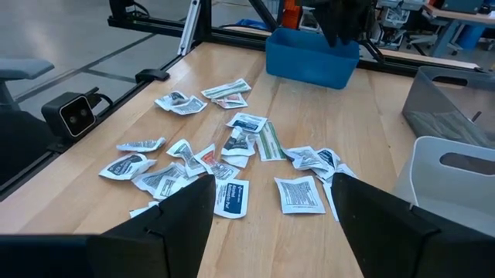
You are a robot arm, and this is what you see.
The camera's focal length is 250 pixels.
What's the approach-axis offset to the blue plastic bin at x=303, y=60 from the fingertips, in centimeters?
41.9 centimeters
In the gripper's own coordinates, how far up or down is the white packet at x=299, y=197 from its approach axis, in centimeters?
10.3 centimeters down
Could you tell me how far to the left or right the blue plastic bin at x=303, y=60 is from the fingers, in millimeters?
96 millimeters right
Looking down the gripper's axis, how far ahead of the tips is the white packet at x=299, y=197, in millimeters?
143 millimeters
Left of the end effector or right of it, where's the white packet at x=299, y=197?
right
